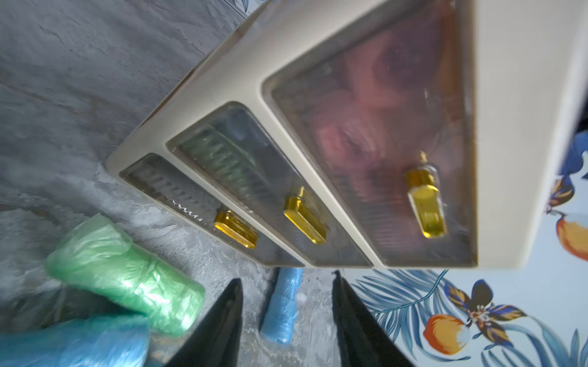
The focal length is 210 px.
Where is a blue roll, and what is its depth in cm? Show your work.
Position in the image: (280, 315)
Edges: (270, 300), (296, 307)
Size in pixels = sqrt((296 - 270)^2 + (307 - 300)^2) = 27 px
Physical size: about 3.5 cm
Depth = focal length * physical size / size in pixels = 210 * 3.5 / 27 = 27.2 cm
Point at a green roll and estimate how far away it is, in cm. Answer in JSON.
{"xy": [96, 260], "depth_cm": 12.4}
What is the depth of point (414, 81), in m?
0.076
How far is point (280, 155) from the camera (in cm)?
11.0
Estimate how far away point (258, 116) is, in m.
0.093
